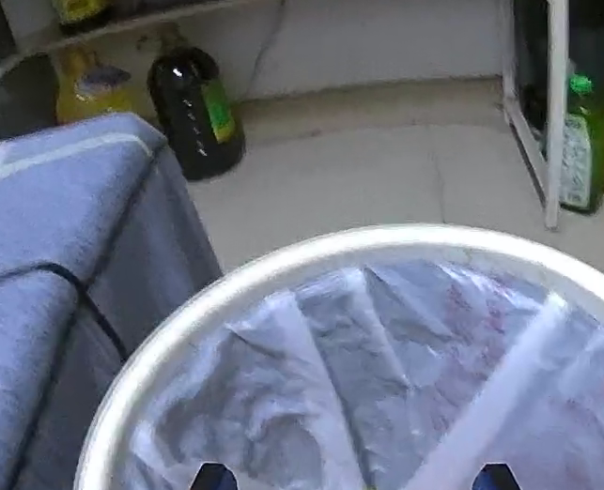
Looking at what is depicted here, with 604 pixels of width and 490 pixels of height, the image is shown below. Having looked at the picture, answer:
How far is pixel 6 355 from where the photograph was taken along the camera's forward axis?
9.39 inches

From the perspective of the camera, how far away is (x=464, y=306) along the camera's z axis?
269 millimetres

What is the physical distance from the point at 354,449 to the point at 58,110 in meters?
1.150

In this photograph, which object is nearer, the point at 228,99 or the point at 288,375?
the point at 288,375

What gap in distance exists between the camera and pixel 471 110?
1.228 meters

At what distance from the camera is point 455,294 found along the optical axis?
27.0cm

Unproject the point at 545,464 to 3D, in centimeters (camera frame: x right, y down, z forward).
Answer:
(11.9, 10.5, 25.0)

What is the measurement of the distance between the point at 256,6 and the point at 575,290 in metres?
1.074

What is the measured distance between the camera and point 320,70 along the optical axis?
4.052 feet

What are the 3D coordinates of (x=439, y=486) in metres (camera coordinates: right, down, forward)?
(0.075, 0.132, 0.293)

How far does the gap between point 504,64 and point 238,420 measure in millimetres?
1118

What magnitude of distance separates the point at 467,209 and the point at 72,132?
71.4 centimetres

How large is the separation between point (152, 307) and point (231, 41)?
37.96 inches

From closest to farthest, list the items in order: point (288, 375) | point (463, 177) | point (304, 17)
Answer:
point (288, 375) < point (463, 177) < point (304, 17)

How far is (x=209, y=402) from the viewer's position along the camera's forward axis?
0.262 metres

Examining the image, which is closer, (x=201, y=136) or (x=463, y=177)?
(x=463, y=177)

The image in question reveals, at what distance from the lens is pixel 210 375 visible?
261 mm

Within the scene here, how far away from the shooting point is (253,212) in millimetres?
1108

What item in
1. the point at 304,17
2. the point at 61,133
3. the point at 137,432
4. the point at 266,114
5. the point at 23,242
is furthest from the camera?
the point at 266,114

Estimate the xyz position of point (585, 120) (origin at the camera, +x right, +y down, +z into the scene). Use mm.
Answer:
(426, -204, 800)

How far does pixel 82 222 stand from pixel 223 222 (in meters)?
0.785

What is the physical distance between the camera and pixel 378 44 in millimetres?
1187

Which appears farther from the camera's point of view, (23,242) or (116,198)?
(116,198)
